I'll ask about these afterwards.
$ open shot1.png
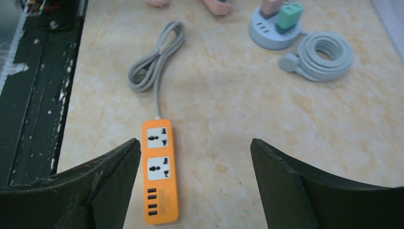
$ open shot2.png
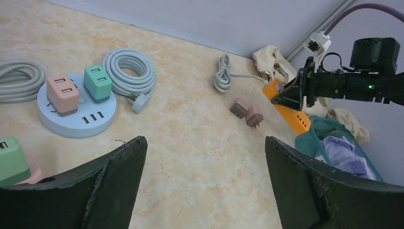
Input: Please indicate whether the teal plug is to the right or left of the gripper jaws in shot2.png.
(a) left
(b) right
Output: (a) left
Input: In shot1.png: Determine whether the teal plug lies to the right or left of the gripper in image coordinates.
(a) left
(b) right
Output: (b) right
